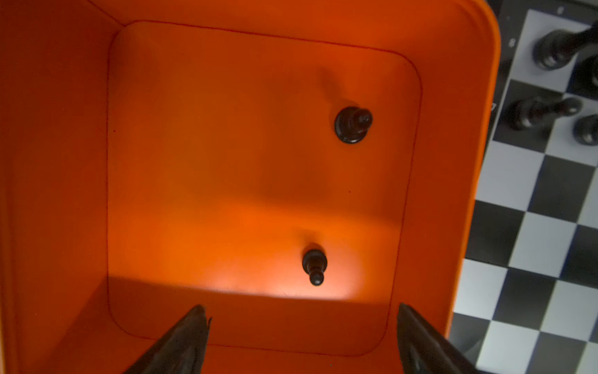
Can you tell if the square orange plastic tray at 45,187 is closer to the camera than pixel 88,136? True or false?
true
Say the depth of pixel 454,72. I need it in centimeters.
10.1 cm
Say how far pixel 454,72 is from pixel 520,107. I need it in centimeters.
5.3 cm
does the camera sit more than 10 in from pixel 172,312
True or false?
false
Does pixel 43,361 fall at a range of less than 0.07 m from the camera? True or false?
false
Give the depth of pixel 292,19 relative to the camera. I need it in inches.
4.4 in
